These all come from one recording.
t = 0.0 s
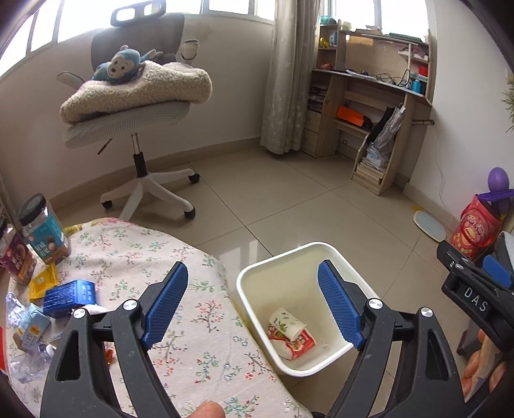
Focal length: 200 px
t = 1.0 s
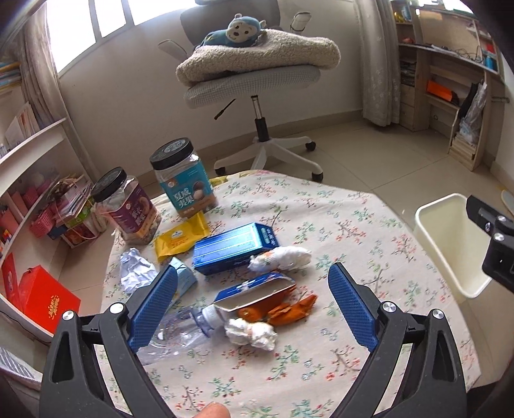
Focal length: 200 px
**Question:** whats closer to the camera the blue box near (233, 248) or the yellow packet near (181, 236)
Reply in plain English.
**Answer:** Of the blue box near (233, 248) and the yellow packet near (181, 236), the shallower in depth is the blue box.

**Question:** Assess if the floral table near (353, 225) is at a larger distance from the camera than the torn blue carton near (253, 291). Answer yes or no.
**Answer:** yes

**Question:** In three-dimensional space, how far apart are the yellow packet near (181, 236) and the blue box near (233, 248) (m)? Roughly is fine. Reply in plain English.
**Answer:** The actual distance between the yellow packet near (181, 236) and the blue box near (233, 248) is close to 0.14 m.

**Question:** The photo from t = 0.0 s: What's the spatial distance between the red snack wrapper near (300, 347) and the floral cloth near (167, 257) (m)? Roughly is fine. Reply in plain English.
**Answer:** Measured point to point, the red snack wrapper near (300, 347) and the floral cloth near (167, 257) are 0.39 m apart.

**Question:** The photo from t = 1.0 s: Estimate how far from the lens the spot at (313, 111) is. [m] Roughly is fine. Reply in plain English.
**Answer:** The spot at (313, 111) lies at roughly 1.24 m from the camera.

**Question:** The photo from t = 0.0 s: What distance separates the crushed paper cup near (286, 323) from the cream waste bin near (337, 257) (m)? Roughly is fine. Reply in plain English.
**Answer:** The distance from the crushed paper cup near (286, 323) to the cream waste bin near (337, 257) is 0.20 m.

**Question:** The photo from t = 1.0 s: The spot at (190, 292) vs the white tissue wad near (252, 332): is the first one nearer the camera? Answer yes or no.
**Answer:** no

